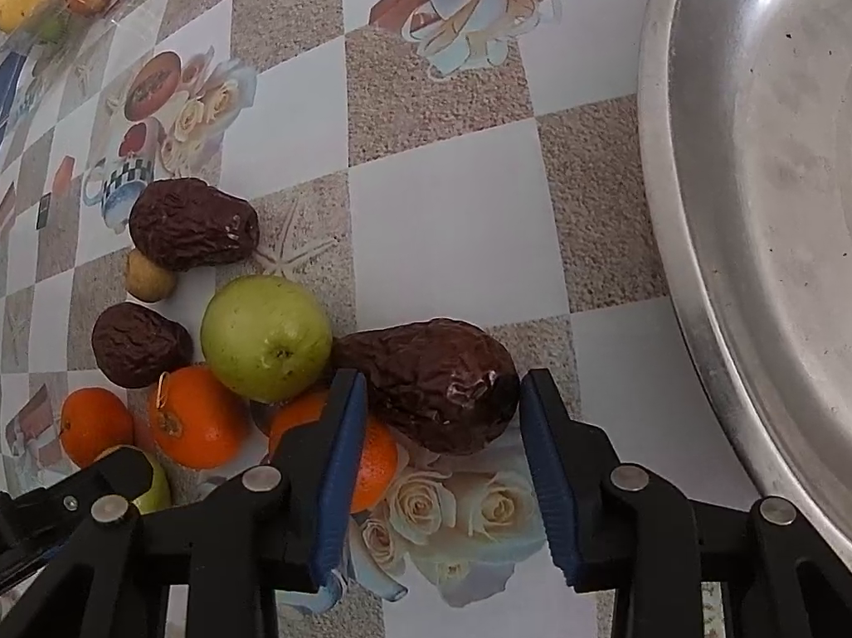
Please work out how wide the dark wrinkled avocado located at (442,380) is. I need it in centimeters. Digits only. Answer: 3.2
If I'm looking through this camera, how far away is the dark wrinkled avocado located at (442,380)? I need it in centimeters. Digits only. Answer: 11.5
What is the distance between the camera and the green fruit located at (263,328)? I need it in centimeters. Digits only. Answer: 13.4
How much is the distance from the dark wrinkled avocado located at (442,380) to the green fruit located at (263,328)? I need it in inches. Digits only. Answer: 2.1
